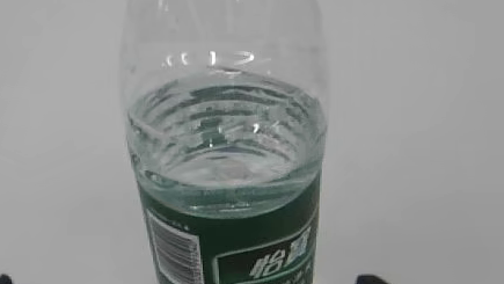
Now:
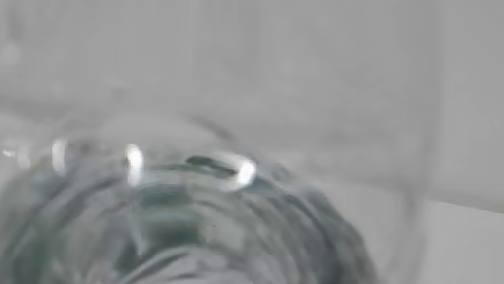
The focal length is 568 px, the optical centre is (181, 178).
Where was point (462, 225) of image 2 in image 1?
[408, 5]
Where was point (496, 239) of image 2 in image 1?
[444, 13]
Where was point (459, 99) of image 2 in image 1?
out of view
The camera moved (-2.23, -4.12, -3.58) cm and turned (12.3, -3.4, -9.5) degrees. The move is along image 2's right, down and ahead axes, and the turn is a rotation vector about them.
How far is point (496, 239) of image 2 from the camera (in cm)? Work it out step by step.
In image 1: (444, 13)
Lens distortion: small
Corrected for the turn = (444, 13) rotated by (-12.3, 3.4, 9.5) degrees = (491, 184)
Disparity in y = 184 - 239 = -55 px
Pixels from centre = 184 - 178 = 6 px
Depth = (focal length * move down - pixels from centre * move ahead) / disparity = (568 * (-4.12) - 6 * (-3.58)) / (-55) = (-2340.16 - (-21.48)) / (-55) = -2318.68 / (-55) = 42.2 cm
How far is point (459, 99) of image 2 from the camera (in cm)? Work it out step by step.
In image 1: out of view, so can't triangulate
Depth: about 45.1 cm
